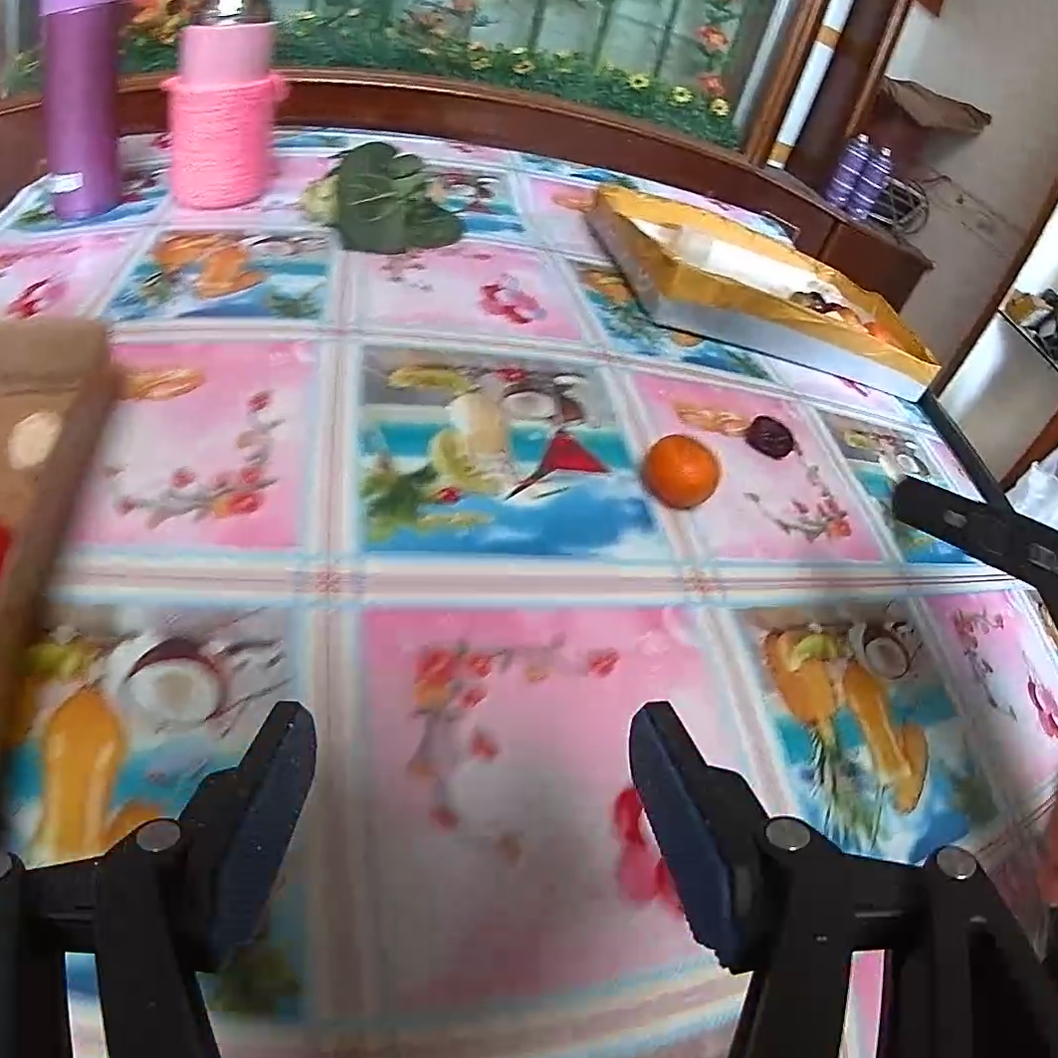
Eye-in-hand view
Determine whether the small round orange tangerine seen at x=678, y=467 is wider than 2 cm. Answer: yes
